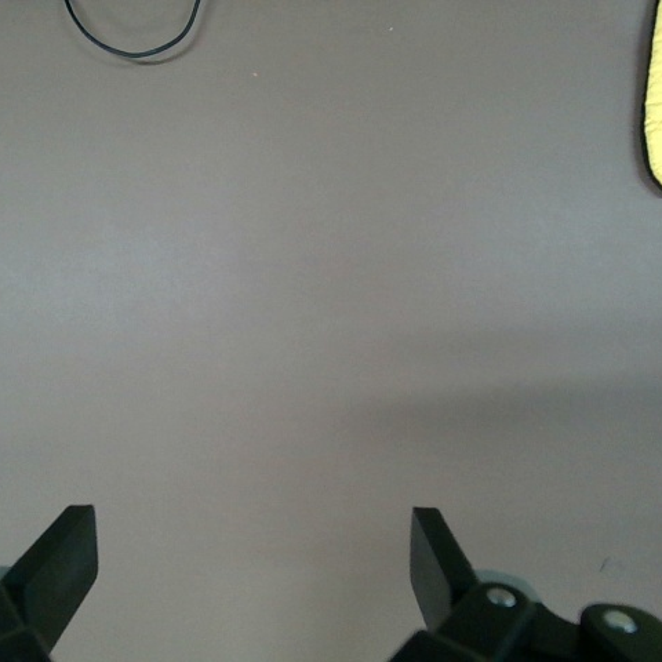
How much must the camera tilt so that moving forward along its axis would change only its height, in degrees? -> 5°
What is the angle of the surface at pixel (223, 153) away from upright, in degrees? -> 90°
